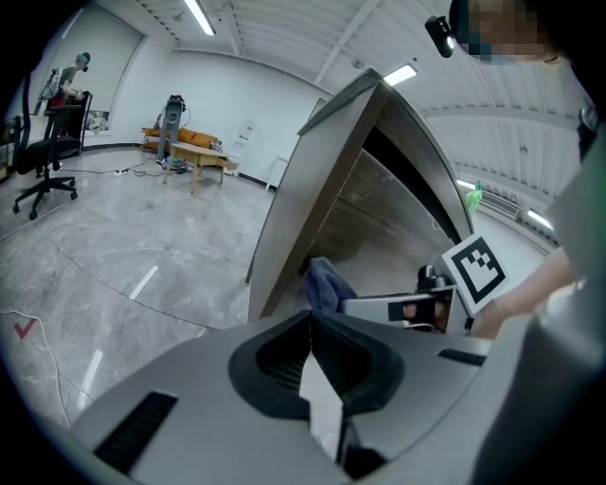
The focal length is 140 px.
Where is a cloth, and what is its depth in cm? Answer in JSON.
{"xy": [325, 288], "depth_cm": 16.1}
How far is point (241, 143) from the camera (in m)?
2.619
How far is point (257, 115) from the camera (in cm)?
243.0
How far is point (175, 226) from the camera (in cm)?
78.8
